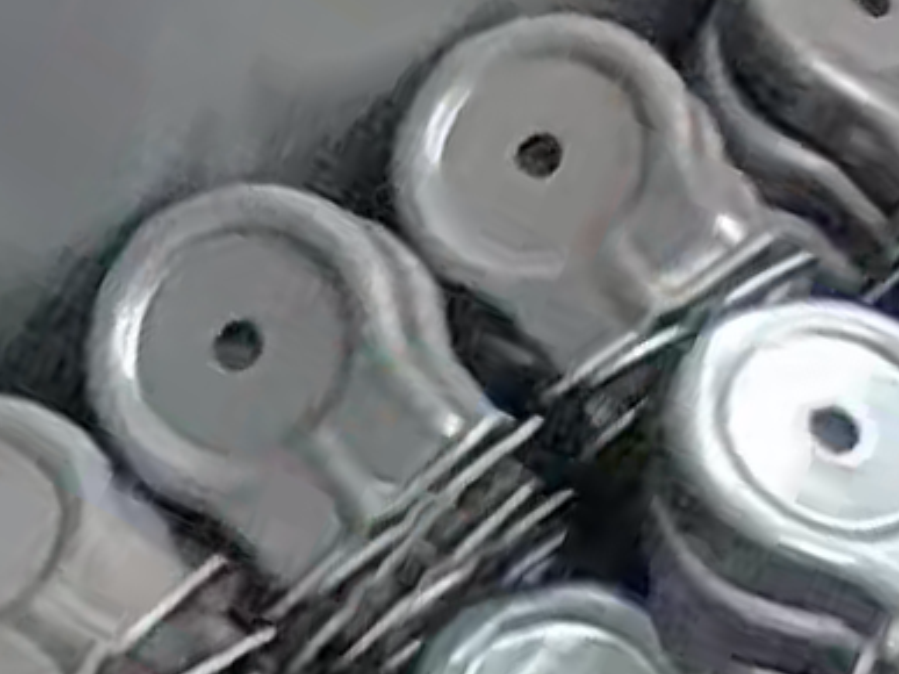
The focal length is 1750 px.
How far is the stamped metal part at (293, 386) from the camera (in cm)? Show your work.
Opposite edges: (143, 223), (400, 512)
Actual size ~ 11.8 cm
Apparent size = sqrt((400 - 143)**2 + (512 - 223)**2) = 387 px
Depth = focal length * actual size / apparent size = 1750 * 11.8 / 387 = 53.4 cm
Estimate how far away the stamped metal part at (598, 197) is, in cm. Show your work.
Opposite edges: (469, 33), (682, 315)
Actual size ~ 11.3 cm
Apparent size = sqrt((682 - 469)**2 + (315 - 33)**2) = 353 px
Depth = focal length * actual size / apparent size = 1750 * 11.3 / 353 = 56.0 cm
